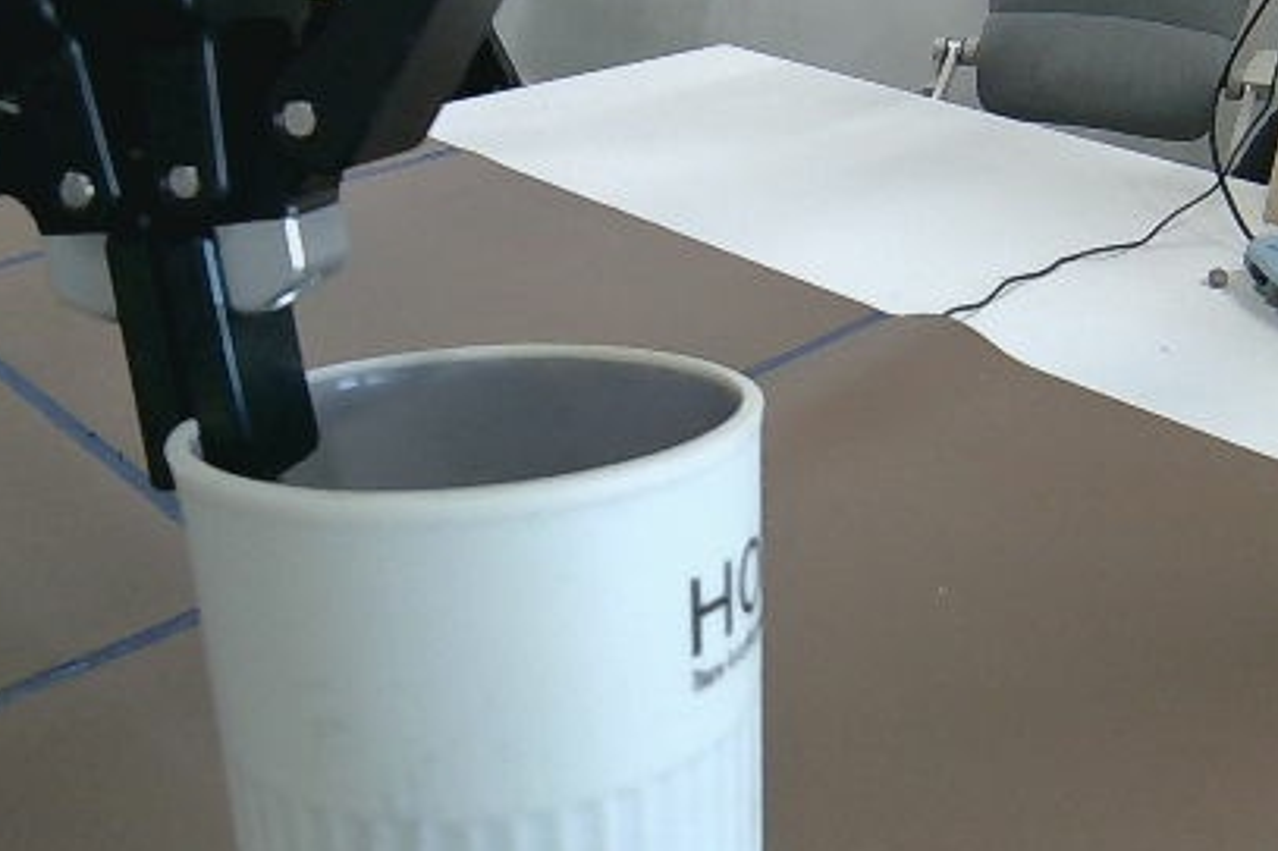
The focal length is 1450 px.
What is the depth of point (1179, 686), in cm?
53.6
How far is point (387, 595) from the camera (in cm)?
19.9
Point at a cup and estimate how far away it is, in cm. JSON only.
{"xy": [481, 620], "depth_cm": 20.0}
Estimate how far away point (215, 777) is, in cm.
48.5
